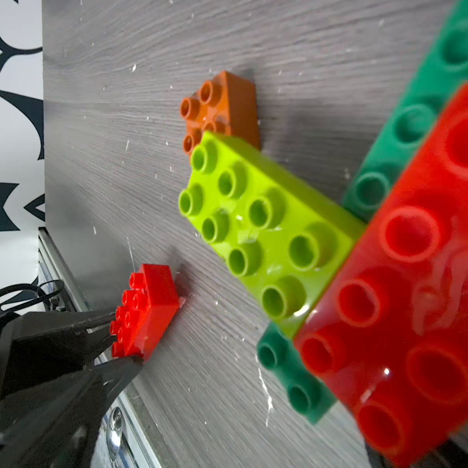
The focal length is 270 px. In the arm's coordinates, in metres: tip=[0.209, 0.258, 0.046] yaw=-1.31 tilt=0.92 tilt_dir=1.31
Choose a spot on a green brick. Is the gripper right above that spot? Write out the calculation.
Green brick: pixel (282, 235)
Spot straight below the gripper: (299, 351)
Gap right in the picture ≈ 0.022 m (measured in the arm's xy plane; from this camera angle, the point appears left of the landing spot)
Gap up in the picture ≈ 0.050 m
Picture right, in the arm's axes = (cos(yaw), sin(yaw)) = (cos(-1.31), sin(-1.31)) = (0.258, -0.966)
Picture up, in the arm's axes = (-sin(yaw), cos(yaw)) = (0.966, 0.258)
Move = gap right * picture right + gap up * picture up = 0.022 * (0.258, -0.966) + 0.050 * (0.966, 0.258) = (0.054, -0.008) m
Target = tip + move = (0.209, 0.258) + (0.054, -0.008) = (0.263, 0.250) m
Length of the move = sqrt(0.054^2 + (-0.008)^2) = 0.055 m
Lined up (within 0.02 m)? 0.055 >= 0.02, so no
